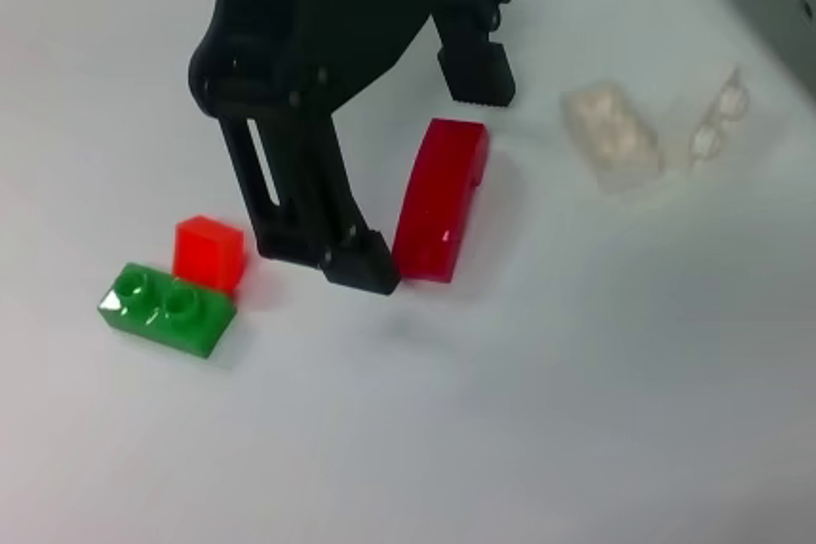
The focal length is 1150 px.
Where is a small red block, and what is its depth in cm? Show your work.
Position in the image: (210, 250)
Endpoints: (176, 243), (246, 267)
Span in pixels = √((246 − 176)² + (267 − 243)²) = 74 px
True span ≈ 2.0 cm
Depth = focal length × true span ÷ span in pixels = 1150 × 2.0 ÷ 74 = 31.1 cm
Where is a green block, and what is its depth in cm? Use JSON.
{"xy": [166, 309], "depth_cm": 29.7}
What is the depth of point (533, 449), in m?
0.271
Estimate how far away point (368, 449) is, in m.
0.277
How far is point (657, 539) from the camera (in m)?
0.254
